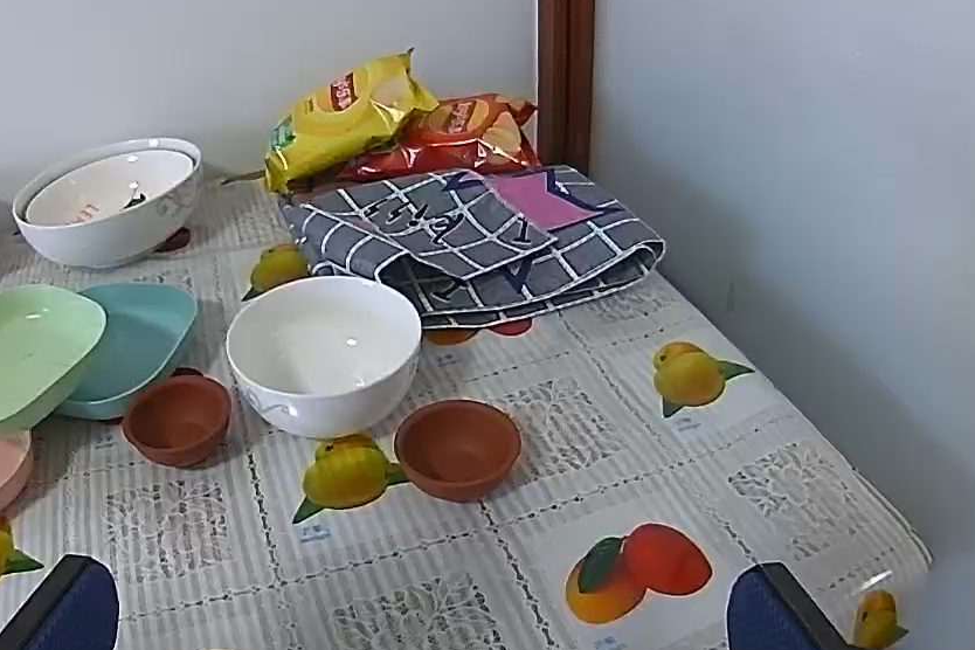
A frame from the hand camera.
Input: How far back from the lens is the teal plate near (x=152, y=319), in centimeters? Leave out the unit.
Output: 55.1
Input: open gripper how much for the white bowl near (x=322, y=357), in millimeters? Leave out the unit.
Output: 119
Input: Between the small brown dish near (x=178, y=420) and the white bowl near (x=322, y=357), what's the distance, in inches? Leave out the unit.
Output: 4.2
